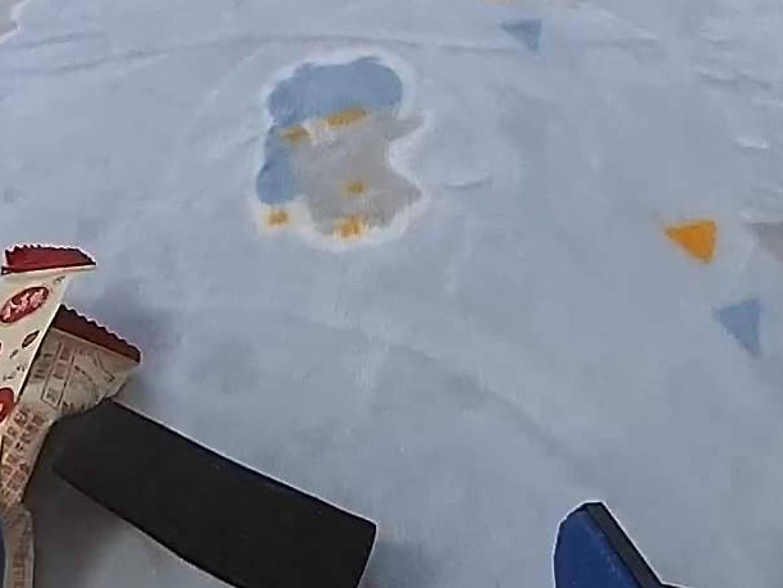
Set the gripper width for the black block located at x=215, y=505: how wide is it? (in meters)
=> About 0.020 m.
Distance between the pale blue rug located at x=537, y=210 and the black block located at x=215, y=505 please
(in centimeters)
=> About 12.2 cm.
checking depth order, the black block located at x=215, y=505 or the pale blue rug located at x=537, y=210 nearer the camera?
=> The black block.
